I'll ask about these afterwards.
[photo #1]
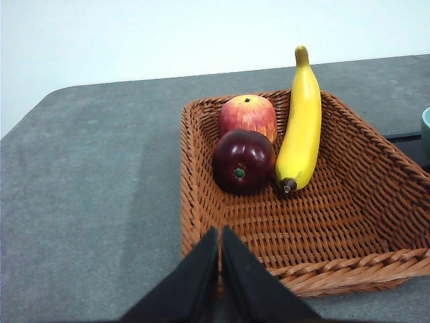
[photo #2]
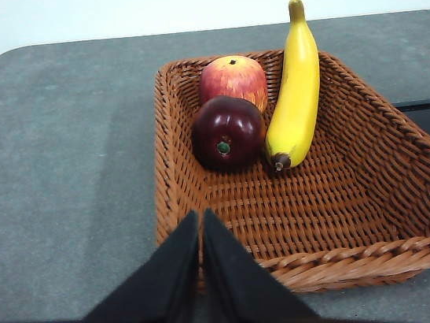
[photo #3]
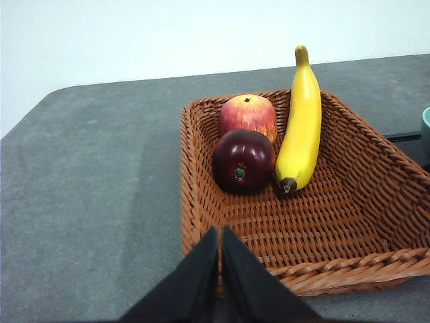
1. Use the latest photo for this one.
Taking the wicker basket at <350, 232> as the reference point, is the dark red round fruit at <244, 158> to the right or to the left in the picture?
left
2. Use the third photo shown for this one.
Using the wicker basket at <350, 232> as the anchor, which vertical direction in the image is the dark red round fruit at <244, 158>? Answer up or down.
up
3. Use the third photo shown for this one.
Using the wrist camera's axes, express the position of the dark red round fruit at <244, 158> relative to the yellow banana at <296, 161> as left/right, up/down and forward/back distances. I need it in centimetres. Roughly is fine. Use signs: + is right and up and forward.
(-5, 0, -1)
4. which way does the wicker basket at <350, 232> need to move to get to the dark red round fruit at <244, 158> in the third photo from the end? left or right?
left
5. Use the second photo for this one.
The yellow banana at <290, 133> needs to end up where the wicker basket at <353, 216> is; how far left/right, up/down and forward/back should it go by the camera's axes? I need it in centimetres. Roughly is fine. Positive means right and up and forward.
(4, -6, -3)
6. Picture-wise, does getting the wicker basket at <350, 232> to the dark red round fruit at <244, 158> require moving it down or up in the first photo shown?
up
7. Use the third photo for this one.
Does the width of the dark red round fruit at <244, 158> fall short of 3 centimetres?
no
